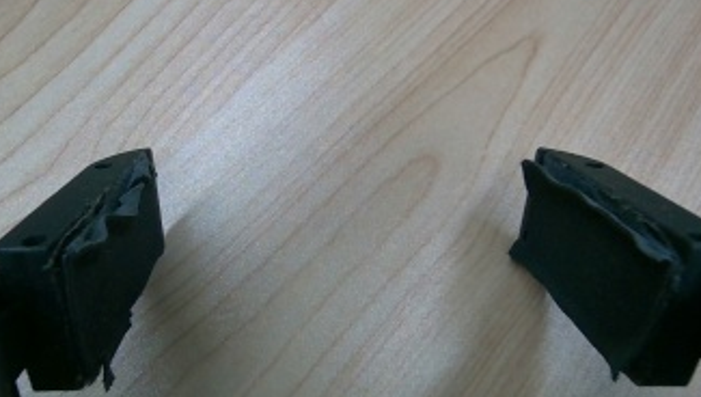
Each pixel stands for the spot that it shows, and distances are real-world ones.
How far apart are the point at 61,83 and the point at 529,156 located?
117 millimetres

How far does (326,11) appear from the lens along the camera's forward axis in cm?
12.7

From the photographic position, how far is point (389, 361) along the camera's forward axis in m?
0.093

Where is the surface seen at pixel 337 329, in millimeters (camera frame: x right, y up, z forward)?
(-3, -26, 94)

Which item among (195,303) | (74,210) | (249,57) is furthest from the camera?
(249,57)

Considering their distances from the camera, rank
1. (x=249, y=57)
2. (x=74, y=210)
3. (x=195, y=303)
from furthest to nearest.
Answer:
1. (x=249, y=57)
2. (x=195, y=303)
3. (x=74, y=210)

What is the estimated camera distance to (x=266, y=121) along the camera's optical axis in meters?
0.112

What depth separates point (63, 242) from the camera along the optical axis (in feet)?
0.191

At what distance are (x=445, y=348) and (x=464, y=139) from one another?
49mm

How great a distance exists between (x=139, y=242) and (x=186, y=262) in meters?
0.022

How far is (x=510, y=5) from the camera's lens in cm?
13.4

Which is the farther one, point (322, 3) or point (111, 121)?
point (322, 3)

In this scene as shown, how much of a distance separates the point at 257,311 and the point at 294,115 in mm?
48

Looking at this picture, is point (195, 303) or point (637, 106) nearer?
point (195, 303)

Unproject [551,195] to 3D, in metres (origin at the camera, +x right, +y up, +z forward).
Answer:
(0.034, 0.001, 0.083)

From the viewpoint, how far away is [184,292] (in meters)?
0.094

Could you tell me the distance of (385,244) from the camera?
0.336ft

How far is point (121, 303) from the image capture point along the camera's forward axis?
71mm

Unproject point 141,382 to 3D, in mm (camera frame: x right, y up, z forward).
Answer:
(-40, -35, 87)

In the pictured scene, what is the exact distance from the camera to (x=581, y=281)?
0.260ft

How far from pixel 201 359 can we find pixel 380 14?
0.322 ft

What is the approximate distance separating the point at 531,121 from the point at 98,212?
0.099 m

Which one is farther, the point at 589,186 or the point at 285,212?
the point at 285,212
